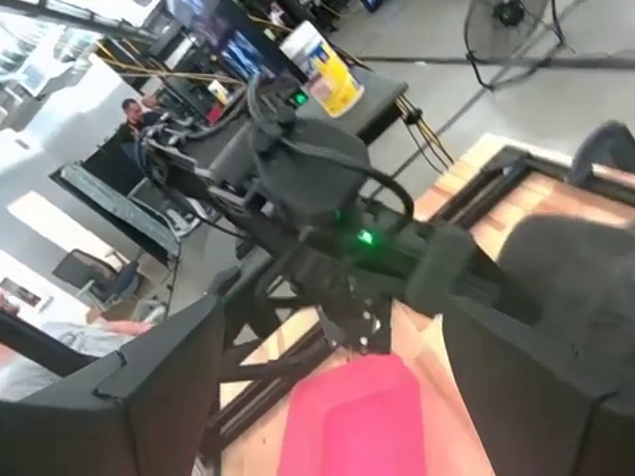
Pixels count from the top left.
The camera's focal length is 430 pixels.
Q1. Depth order question: does the point at (60, 103) come after the point at (369, 79) going away from the camera?
A1. yes

Q2. Depth of the point at (191, 361) from the viewer? Answer in millimeters.
A2. 79

Q3. Can you estimate how far the point at (545, 173) is from the point at (191, 361)? Answer in millimeters.
A3. 700

Q4. Tell me how far into the scene the point at (574, 74) sits, measured from the camera. Answer in millimeters.
A4. 2279

Q5. what depth is the point at (340, 356) at
Answer in millimeters.
A5. 720

